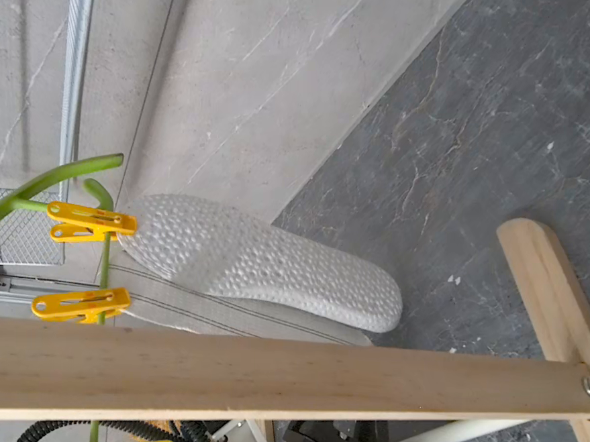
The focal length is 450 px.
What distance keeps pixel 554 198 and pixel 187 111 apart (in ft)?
1.245

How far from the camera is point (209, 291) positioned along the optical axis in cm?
29.2

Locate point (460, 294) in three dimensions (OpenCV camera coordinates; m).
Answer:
(0.128, 0.055, 0.356)

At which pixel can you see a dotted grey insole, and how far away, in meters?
[264,269], 0.305 meters

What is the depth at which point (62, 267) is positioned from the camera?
81.5 centimetres

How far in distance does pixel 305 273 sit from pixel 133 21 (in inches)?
11.08

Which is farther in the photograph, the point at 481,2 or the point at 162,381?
the point at 481,2

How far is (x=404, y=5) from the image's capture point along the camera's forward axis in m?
0.445

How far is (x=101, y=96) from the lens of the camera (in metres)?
0.498

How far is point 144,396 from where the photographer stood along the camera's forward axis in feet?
0.444

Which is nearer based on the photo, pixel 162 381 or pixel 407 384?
pixel 162 381

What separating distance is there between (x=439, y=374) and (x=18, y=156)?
22.17 inches

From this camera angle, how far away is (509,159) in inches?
13.50

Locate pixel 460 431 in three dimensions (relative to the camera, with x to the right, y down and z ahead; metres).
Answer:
(0.112, 0.136, 0.302)

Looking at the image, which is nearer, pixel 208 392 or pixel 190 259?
pixel 208 392

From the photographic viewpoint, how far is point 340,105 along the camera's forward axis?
537 millimetres

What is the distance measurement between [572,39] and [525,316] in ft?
0.562

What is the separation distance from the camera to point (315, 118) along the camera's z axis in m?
0.549
